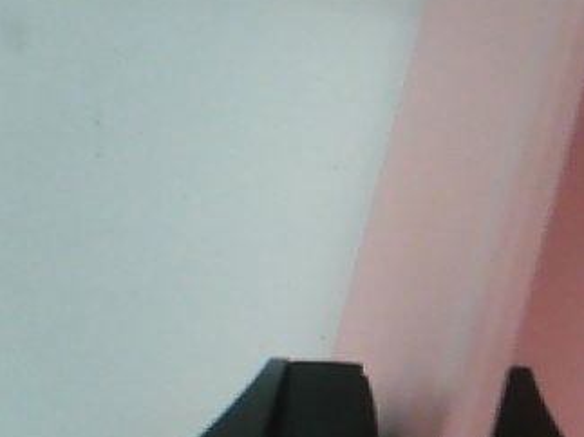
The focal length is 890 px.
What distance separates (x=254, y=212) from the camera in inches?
8.07

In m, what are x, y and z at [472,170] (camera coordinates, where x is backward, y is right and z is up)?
(-0.133, 0.027, 0.007)

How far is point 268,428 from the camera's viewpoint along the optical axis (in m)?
0.097

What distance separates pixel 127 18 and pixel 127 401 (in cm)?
8.3

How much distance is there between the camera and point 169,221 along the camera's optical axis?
19.7 centimetres

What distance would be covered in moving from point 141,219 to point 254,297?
0.031 metres

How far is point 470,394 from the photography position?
0.289 feet

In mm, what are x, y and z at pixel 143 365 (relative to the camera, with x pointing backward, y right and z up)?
(-202, -33, -33)

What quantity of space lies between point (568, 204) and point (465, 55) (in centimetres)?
6.6

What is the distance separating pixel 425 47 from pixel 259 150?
0.144 ft

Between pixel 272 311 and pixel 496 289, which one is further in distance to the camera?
pixel 272 311

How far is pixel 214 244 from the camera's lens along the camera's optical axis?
202 millimetres

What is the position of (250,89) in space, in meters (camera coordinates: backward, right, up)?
(-0.200, -0.009, 0.029)

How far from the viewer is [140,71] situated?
190 millimetres

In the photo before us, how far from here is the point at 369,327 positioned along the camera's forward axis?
0.573 feet

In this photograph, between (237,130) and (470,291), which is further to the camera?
(237,130)

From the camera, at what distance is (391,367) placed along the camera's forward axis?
0.434 feet

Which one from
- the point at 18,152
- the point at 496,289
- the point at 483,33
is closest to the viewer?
the point at 496,289

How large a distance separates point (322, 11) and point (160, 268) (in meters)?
0.069

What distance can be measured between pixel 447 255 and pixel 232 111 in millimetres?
82

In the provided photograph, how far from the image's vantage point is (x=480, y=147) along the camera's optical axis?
0.134 m

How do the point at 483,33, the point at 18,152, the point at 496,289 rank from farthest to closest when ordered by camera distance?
the point at 18,152 → the point at 483,33 → the point at 496,289

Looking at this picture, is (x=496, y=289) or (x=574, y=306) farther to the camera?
(x=574, y=306)
